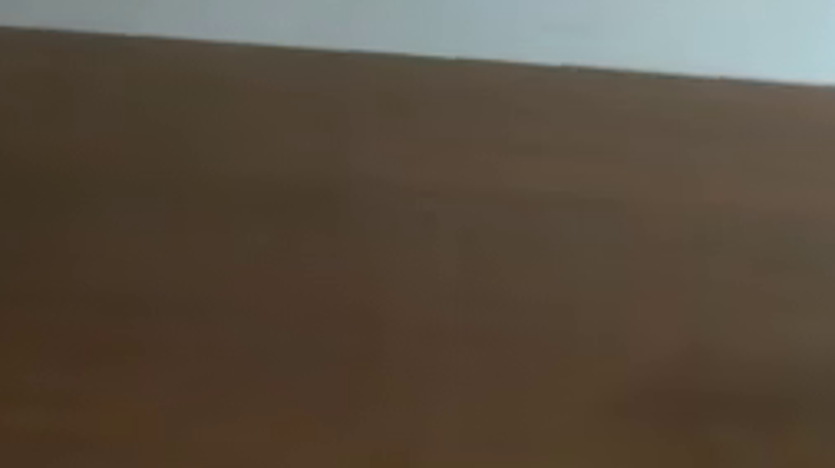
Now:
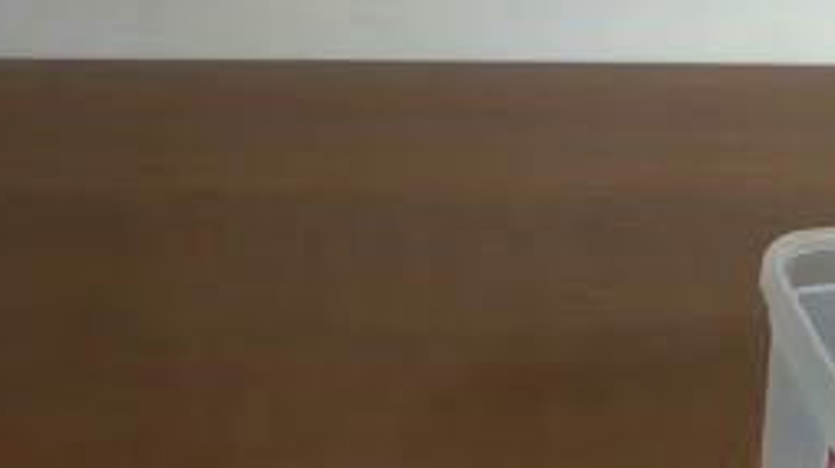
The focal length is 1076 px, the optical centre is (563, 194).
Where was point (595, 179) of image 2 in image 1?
[784, 202]
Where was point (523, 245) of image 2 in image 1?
[709, 263]
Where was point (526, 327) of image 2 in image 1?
[711, 346]
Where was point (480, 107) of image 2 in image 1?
[669, 120]
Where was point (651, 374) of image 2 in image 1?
out of view
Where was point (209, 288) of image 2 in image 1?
[403, 278]
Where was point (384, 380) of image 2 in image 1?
[569, 385]
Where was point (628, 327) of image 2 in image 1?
[815, 356]
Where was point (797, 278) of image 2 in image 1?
out of view
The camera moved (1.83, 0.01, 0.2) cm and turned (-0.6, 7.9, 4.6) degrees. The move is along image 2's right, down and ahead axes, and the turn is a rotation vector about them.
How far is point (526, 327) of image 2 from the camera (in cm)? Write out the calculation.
Match in image 1: (711, 346)
Lens distortion: small
Without the rotation = (711, 346) rotated by (0.6, -7.9, -4.6) degrees = (573, 327)
Shift in x = 573 − 526 = 47 px
Pixels from centre = 573 − 563 = 10 px
Depth = (focal length × move right − pixels from centre × move ahead) / shift = (1076 × 1.83 − 10 × 0.2) / 47 = (1969.08 − 2) / 47 = 1967.08 / 47 = 41.9 cm
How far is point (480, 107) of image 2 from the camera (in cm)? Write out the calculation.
Match in image 1: (669, 120)
Lens distortion: small
Without the rotation = (669, 120) rotated by (0.6, -7.9, -4.6) degrees = (514, 107)
Shift in x = 514 − 480 = 34 px
Pixels from centre = 514 − 563 = -49 px
Depth = (focal length × move right − pixels from centre × move ahead) / shift = (1076 × 1.83 − (-49) × 0.2) / 34 = (1969.08 − (-9.8)) / 34 = 1978.88 / 34 = 58.2 cm
